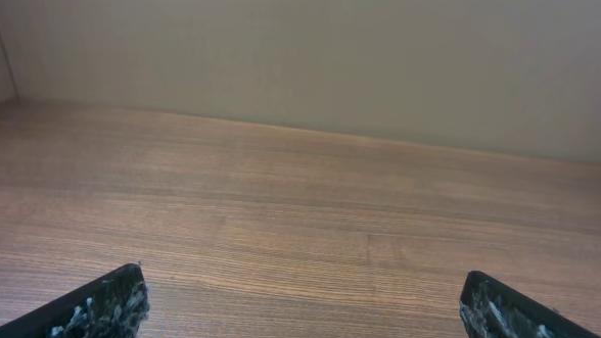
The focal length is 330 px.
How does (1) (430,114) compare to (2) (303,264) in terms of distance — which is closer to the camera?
(2) (303,264)

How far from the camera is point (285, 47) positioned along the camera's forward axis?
570 millimetres

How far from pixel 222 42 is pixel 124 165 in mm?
266

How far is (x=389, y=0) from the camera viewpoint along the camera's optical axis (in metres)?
0.523

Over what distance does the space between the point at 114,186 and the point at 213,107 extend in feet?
0.875

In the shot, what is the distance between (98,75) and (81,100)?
0.069 metres

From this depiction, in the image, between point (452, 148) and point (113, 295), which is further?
point (452, 148)

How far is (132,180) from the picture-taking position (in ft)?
1.413

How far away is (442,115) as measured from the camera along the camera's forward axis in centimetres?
61.2

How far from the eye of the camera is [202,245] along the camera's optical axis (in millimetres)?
342

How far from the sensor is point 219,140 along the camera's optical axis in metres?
0.550

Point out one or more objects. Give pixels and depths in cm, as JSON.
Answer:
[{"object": "plain beige wall", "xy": [308, 53], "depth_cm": 57.3}]

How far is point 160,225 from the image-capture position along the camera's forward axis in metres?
0.362

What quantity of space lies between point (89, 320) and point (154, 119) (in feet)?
1.902

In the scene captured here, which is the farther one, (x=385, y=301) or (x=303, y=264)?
(x=303, y=264)

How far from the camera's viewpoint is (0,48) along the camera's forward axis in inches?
23.28

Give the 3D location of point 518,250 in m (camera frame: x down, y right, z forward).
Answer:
(0.096, 0.257, 0.381)

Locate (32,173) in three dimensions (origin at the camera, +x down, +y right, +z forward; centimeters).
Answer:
(0.5, -33.9, 42.3)
